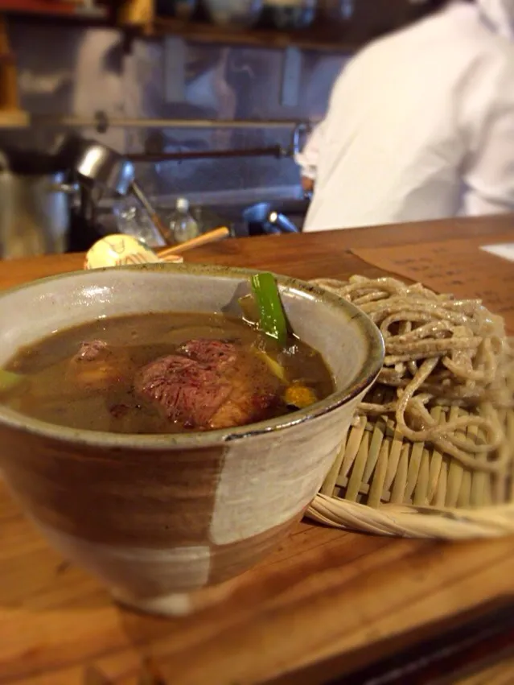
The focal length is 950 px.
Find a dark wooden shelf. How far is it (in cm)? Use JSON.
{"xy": [252, 36], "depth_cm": 268.0}
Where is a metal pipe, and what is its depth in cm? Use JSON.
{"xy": [156, 124], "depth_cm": 271.6}
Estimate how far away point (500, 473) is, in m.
0.99
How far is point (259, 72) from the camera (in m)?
2.92
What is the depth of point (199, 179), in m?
2.90
